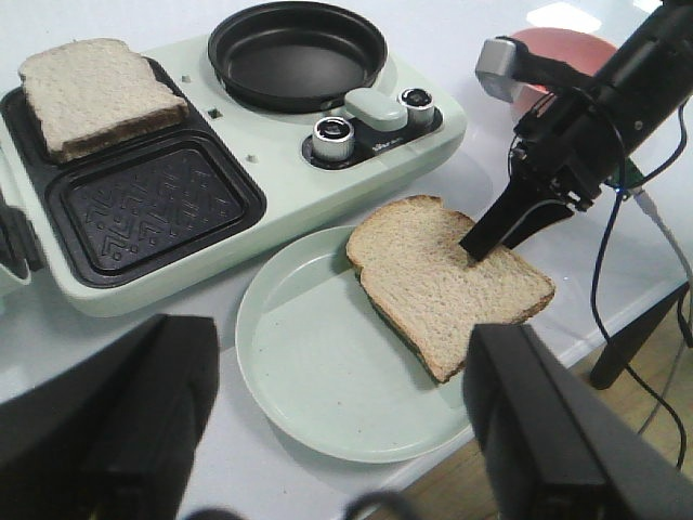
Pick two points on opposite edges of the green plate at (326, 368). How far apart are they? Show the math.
True span ≈ 16.8 cm
Edges: (267, 264), (409, 457)
Apparent span = sqrt((409 - 267)^2 + (457 - 264)^2) = 240 px
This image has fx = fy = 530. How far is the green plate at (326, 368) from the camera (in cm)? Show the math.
Distance from the camera = focal length * true span / apparent span = 530 * 16.8 / 240 = 37.1 cm
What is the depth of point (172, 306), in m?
0.399
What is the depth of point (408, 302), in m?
0.383
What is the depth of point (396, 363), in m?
0.376
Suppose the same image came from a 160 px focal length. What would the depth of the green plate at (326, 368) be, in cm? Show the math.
Distance from the camera = focal length * true span / apparent span = 160 * 16.8 / 240 = 11.2 cm
